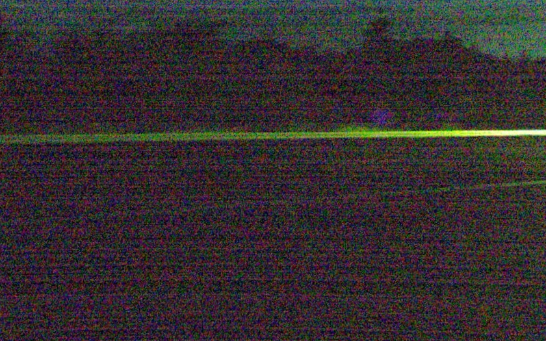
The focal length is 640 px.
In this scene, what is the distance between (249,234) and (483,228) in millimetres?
2980

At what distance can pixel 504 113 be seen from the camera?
51502mm

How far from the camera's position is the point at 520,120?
5146 centimetres

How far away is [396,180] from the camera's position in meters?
13.0

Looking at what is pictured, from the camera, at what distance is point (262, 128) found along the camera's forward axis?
38.9 m

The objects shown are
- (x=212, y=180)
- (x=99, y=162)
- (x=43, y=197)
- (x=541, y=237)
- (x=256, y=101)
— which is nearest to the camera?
(x=541, y=237)

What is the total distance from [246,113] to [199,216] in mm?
30872

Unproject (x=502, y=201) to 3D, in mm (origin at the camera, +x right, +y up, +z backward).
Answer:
(3553, -441, -10526)

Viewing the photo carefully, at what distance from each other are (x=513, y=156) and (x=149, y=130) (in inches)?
892

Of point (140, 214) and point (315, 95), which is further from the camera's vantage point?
point (315, 95)

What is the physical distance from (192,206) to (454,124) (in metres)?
40.4

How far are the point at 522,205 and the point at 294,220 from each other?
3983 mm

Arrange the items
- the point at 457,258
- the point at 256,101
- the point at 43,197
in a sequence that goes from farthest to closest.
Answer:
the point at 256,101 → the point at 43,197 → the point at 457,258

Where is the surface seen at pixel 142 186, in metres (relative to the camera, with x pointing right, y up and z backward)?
(-2.19, -0.26, -10.64)

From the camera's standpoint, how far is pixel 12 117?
29.6 m

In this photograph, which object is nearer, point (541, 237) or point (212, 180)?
point (541, 237)

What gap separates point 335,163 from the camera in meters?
13.4

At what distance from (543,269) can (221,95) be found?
32718 mm

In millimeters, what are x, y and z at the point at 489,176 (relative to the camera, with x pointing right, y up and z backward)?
(4627, -87, -14376)

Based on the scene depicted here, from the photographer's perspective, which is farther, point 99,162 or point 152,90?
point 152,90

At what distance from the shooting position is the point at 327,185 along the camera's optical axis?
39.0 feet

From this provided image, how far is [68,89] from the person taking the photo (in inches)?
1288

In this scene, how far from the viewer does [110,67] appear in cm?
3205
